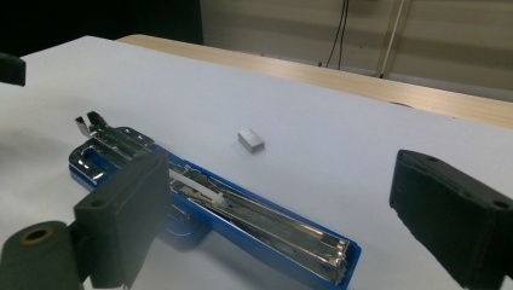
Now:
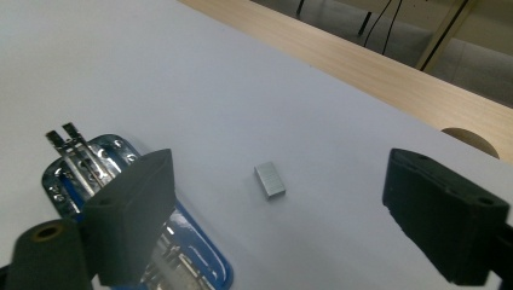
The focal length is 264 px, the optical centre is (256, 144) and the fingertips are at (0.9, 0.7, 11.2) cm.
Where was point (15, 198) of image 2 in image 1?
[43, 183]
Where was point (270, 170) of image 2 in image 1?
[250, 133]
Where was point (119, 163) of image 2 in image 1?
[133, 140]
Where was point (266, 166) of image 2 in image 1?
[247, 131]
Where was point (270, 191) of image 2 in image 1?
[252, 143]
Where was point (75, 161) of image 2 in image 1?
[100, 139]
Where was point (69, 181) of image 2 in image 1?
[95, 154]
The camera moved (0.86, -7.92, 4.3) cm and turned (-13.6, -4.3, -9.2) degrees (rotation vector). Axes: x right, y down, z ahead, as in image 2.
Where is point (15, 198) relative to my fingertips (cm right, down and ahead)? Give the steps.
Match in image 1: (43, 183)
Lens distortion: small
Corrected for the turn = (43, 183) rotated by (13.6, 4.3, 9.2) degrees = (74, 88)
Parallax in y = 88 − 198 = -110 px
Pixels from centre = 88 − 144 = -56 px
Depth = (focal length × move down − pixels from centre × move ahead) / parallax = (264 × (-7.92) − (-56) × 4.3) / (-110) = (-2090.88 − (-240.8)) / (-110) = -1850.08 / (-110) = 16.8 cm
Right of the camera ≈ -15.5 cm
Down from the camera ≈ 3.5 cm
Offset = (right, down, depth) − fingertips = (-15.5, 3.5, 16.8) − (0.9, 0.7, 11.2) = (-16.4, 2.8, 5.6) cm
Between the fingers? no
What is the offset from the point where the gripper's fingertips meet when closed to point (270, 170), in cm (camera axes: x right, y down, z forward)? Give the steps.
Match in image 1: (250, 133)
Lens distortion: small
Corrected for the turn = (250, 133) rotated by (13.6, 4.3, 9.2) degrees = (277, 69)
Parallax in y = 69 − 170 = -101 px
Pixels from centre = 69 − 144 = -75 px
Depth = (focal length × move down − pixels from centre × move ahead) / parallax = (264 × (-7.92) − (-75) × 4.3) / (-101) = (-2090.88 − (-322.5)) / (-101) = -1768.38 / (-101) = 17.5 cm
Right of the camera = (x − centre x) × depth / focal length = (270 − 256) × 17.5 / 264 = 0.9 cm
Down from the camera = (y − centre y) × depth / focal length = (170 − 144) × 17.5 / 264 = 1.7 cm
Offset = (right, down, depth) − fingertips = (0.9, 1.7, 17.5) − (0.9, 0.7, 11.2) = (0.0, 1.0, 6.3) cm
Between the fingers? no
